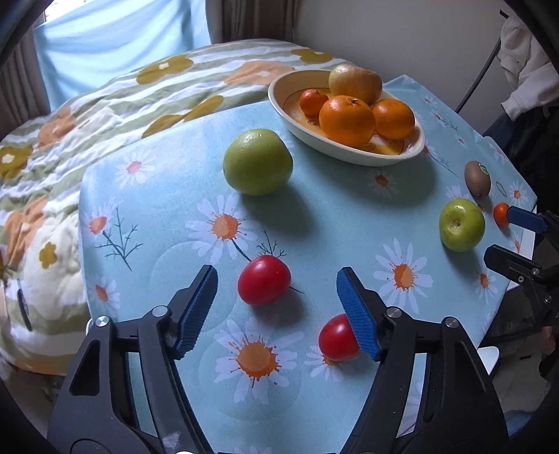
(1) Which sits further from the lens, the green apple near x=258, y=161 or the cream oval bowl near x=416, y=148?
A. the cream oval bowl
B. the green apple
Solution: A.
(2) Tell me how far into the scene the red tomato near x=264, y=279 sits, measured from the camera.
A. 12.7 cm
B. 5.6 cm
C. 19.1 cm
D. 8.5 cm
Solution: A.
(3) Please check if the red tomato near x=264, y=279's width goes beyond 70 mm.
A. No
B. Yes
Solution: A.
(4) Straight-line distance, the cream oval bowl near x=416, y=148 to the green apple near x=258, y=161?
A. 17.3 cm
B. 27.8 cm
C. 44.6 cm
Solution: A.
